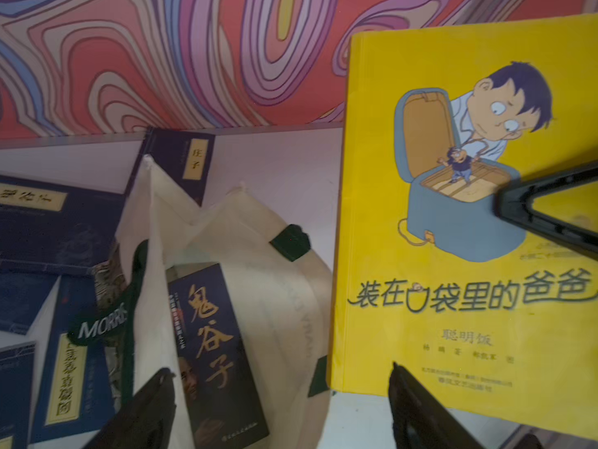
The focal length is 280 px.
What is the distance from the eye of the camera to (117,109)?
47.8cm

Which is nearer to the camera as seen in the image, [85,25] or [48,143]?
[85,25]

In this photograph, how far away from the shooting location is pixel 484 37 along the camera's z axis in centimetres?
17.4

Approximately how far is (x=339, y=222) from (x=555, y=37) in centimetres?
15.6

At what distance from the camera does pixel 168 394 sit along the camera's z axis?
86 mm

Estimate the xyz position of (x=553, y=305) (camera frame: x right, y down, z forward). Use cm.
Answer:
(14.1, 4.2, 16.4)

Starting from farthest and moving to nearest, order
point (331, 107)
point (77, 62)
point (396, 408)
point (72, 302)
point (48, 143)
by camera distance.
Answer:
point (331, 107), point (48, 143), point (77, 62), point (72, 302), point (396, 408)

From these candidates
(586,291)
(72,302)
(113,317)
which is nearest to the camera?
(586,291)

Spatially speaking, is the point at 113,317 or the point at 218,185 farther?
the point at 218,185

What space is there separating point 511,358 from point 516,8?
29.06 inches

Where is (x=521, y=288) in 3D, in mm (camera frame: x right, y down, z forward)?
(125, 34, 165)

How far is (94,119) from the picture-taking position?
1.546ft

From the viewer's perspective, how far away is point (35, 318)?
324 mm

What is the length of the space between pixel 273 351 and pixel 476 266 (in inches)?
10.76

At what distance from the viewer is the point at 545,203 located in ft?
0.53

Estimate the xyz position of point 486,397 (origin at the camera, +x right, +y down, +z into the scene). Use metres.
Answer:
(0.107, 0.093, 0.166)

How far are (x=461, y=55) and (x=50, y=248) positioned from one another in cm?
49.1

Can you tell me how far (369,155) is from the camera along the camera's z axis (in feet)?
0.58

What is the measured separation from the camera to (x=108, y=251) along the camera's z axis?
1.251ft

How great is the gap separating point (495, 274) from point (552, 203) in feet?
0.15

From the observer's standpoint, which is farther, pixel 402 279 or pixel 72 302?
pixel 72 302

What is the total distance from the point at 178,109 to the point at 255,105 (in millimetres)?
168

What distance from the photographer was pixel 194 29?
44.0 cm
